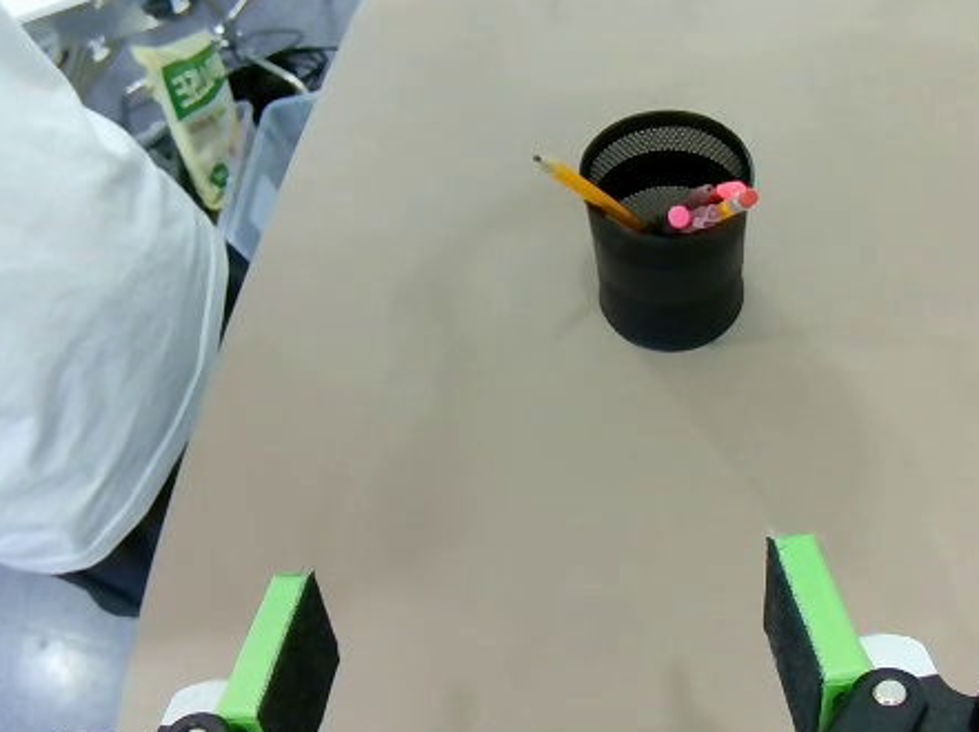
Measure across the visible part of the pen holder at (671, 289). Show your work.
Actual size ≈ 12.5 cm
Edge pixels: (665, 112), (665, 349)
Size in pixels = 349 - 112 = 237 px
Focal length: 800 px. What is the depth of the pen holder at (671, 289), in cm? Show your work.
Depth = focal length * actual size / size in pixels = 800 * 12.5 / 237 = 42.2 cm
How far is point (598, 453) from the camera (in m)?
0.41
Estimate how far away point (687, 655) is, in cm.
35.2
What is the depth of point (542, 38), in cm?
58.7
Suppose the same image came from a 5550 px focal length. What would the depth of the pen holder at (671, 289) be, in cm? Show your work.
Depth = focal length * actual size / size in pixels = 5550 * 12.5 / 237 = 292.7 cm
